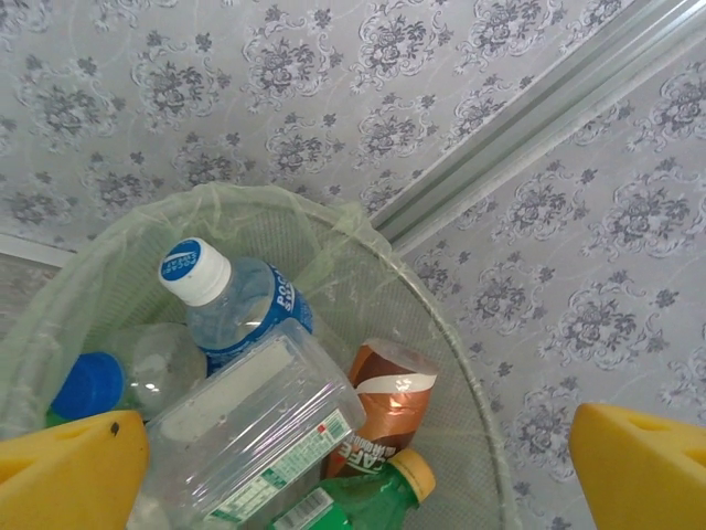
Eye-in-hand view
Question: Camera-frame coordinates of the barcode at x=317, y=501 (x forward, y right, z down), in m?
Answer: (0.234, -0.020, 0.129)

